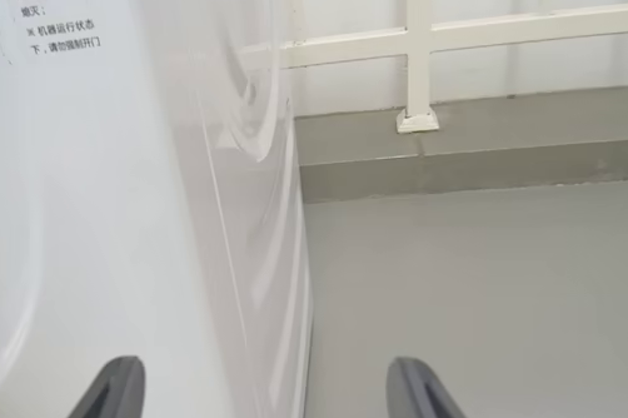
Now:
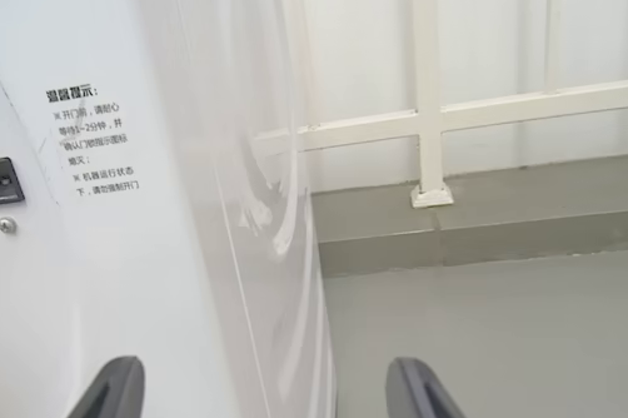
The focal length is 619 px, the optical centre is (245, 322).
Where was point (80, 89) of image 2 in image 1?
out of view
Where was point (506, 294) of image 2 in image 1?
[487, 223]
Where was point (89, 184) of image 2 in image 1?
[45, 40]
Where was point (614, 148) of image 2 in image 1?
[606, 78]
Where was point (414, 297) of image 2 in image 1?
[395, 224]
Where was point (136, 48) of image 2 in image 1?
out of view
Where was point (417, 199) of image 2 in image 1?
[402, 124]
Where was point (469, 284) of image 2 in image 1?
[451, 213]
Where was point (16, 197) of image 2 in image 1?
out of view
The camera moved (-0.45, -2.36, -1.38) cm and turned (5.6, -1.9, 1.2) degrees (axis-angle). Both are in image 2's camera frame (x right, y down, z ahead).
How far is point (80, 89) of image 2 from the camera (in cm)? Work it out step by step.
In image 1: out of view, so can't triangulate
Estimated depth ≈ 23.8 cm
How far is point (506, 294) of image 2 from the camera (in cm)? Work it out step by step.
In image 1: (487, 223)
Lens distortion: small
Without the rotation = (487, 223) rotated by (-5.6, 1.9, -1.2) degrees = (507, 278)
Parallax in y = 278 - 294 = -16 px
Pixels from centre = 278 - 322 = -44 px
Depth = (focal length × move down - pixels from centre × move ahead) / parallax = (619 × (-2.36) - (-44) × (-1.38)) / (-16) = (-1460.84 - 60.72) / (-16) = -1521.56 / (-16) = 95.1 cm
